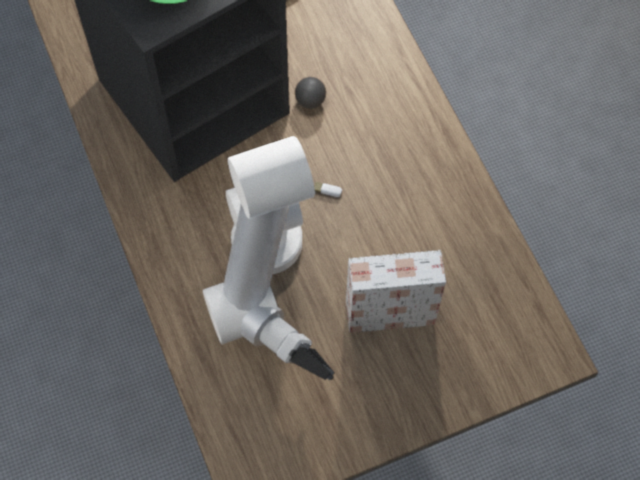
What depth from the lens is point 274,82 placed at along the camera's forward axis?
2.312 m

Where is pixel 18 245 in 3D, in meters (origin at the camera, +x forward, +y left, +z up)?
(3.154, 0.838, -0.015)

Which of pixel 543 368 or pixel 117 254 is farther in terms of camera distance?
pixel 117 254

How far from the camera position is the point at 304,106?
7.758 feet

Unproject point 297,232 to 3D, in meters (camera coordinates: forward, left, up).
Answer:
(2.233, 0.044, 0.015)

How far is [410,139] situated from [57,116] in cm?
137.2

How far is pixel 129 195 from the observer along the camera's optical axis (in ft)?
7.563

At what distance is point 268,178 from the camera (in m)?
1.842

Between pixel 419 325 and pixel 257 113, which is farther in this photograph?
pixel 257 113

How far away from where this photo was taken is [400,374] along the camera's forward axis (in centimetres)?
214.6

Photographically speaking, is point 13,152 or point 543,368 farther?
point 13,152

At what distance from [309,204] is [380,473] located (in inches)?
35.66

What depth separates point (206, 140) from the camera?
7.689ft

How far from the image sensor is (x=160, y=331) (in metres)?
2.180

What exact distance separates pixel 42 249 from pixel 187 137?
3.194ft

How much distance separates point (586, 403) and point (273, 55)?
1342mm

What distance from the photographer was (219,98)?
2.213 metres
